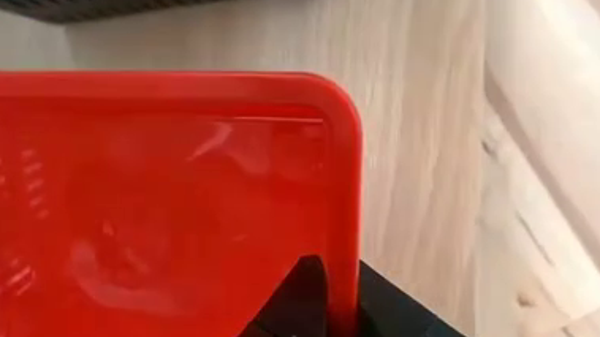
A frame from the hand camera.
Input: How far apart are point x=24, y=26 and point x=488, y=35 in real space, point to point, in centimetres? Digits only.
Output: 24.6
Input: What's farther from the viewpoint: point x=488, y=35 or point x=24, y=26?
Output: point x=24, y=26
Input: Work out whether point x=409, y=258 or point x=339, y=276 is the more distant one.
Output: point x=409, y=258
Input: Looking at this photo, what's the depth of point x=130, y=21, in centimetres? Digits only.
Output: 22.5
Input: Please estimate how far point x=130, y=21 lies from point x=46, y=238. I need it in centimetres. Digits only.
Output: 10.1
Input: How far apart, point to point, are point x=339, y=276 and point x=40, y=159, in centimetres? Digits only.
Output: 13.9
